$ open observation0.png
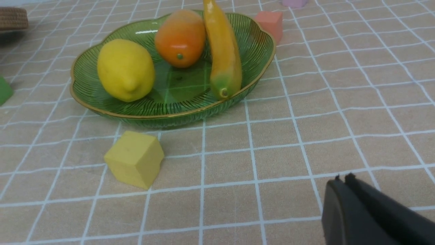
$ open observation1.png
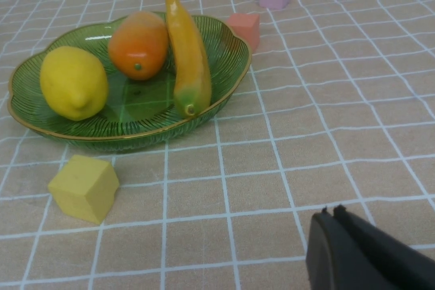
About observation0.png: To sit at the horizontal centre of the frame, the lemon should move right.
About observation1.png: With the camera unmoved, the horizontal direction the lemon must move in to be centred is right.
